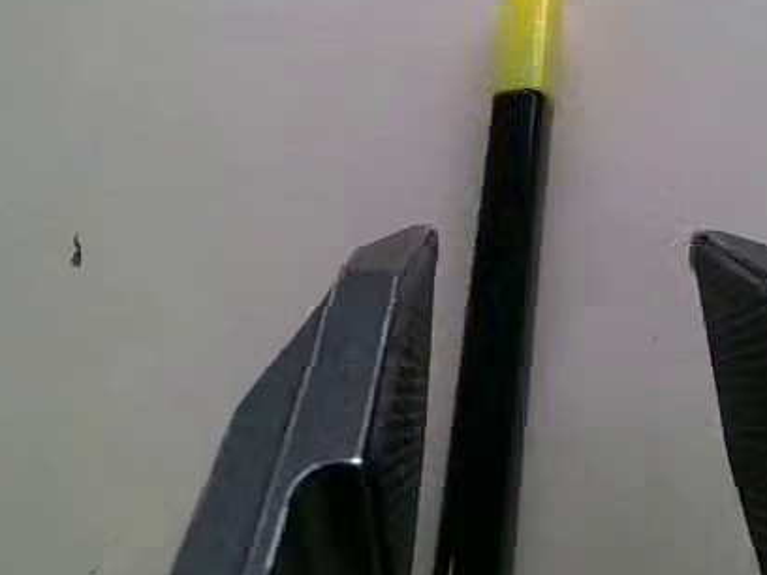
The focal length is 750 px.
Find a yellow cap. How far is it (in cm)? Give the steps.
Location: (531, 19)
Edges: (494, 12), (563, 17)
Span in pixels = √((563 − 494)² + (17 − 12)²) = 69 px
Actual span ≈ 1.3 cm
Depth = focal length × actual span ÷ span in pixels = 750 × 1.3 ÷ 69 = 14.1 cm
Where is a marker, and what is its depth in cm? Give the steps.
Location: (493, 369)
Edges: (468, 299), (535, 305)
Span in pixels = √((535 − 468)² + (305 − 299)²) = 67 px
Actual span ≈ 1.1 cm
Depth = focal length × actual span ÷ span in pixels = 750 × 1.1 ÷ 67 = 12.3 cm
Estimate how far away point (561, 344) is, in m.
0.13
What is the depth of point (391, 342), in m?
0.07
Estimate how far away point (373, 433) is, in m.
0.06
